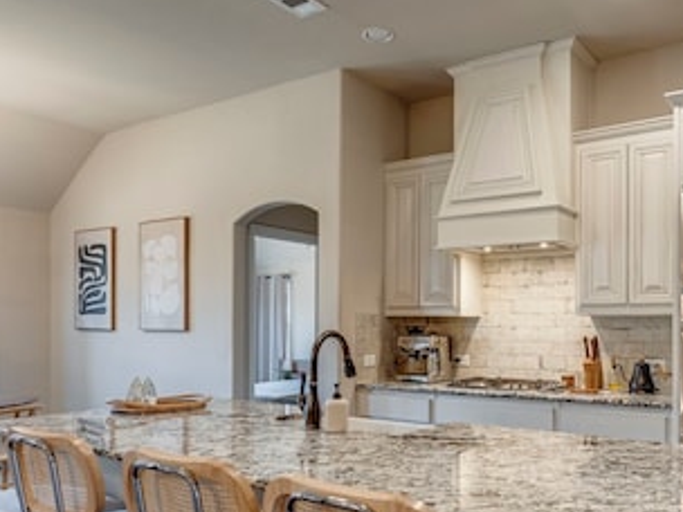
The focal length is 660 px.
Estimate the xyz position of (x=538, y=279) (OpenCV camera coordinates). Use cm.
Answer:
(139, 17, 447)

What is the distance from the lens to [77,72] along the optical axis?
5011 mm

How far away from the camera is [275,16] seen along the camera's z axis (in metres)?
3.98

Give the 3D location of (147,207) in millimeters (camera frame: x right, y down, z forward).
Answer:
(-1629, -382, 6029)

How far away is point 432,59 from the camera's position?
14.5 feet

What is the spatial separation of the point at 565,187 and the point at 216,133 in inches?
113

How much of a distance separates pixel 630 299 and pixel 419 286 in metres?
1.50

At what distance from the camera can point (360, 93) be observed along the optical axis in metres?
4.83

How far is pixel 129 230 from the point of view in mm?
6166

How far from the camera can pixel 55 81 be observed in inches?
205

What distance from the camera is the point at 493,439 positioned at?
2.21 meters

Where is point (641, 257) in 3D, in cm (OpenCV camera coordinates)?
(177, 1, 368)

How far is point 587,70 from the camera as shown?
4240 mm

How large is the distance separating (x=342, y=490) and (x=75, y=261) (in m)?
5.95

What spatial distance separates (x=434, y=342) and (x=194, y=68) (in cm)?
252

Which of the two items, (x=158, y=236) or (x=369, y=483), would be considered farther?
(x=158, y=236)

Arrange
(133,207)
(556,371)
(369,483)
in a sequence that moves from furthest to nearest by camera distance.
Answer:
1. (133,207)
2. (556,371)
3. (369,483)

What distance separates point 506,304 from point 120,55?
305 centimetres

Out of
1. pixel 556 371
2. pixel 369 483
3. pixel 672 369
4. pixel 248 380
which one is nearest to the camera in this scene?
pixel 369 483

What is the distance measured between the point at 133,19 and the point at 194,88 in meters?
1.12

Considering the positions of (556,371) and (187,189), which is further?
(187,189)

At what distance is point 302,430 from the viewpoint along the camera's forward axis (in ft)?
8.21

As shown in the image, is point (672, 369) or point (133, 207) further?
point (133, 207)
